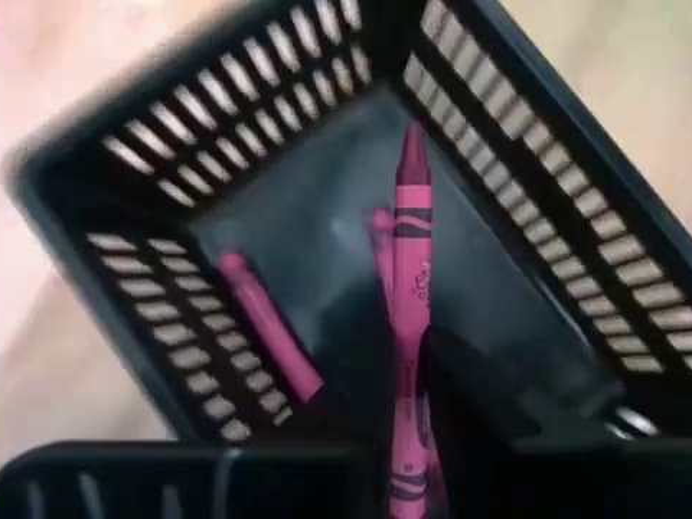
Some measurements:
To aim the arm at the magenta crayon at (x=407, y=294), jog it 0.3 cm left and 1.2 cm up.
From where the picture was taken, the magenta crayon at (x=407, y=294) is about 10.4 cm away.
